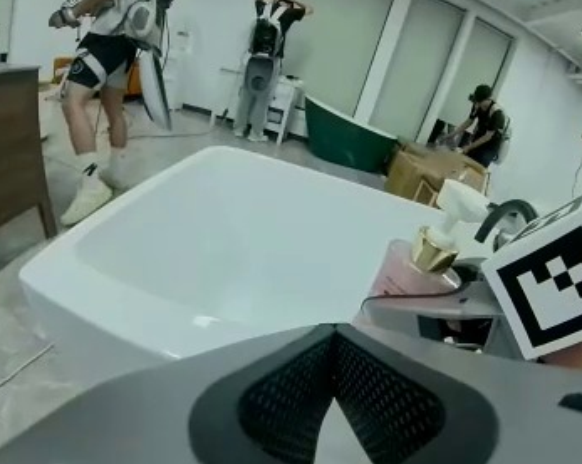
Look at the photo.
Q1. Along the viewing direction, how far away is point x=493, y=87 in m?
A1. 2.58 m

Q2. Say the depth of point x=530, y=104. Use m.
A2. 2.46 m

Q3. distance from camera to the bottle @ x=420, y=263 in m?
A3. 0.19 m

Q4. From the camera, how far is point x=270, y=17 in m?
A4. 2.13 m

